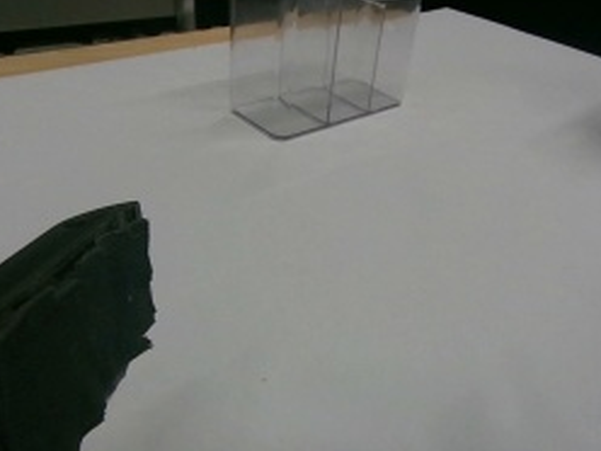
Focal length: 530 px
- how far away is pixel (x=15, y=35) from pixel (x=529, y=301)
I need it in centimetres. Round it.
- 215cm
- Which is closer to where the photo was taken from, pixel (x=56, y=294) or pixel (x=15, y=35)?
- Pixel (x=56, y=294)
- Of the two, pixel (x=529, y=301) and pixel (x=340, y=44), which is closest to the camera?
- Pixel (x=529, y=301)
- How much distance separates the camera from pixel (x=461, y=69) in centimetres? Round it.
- 50cm
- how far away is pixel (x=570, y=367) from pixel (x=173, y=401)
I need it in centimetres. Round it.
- 16cm
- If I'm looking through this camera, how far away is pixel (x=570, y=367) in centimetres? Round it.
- 21cm
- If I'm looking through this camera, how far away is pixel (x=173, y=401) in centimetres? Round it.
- 19cm
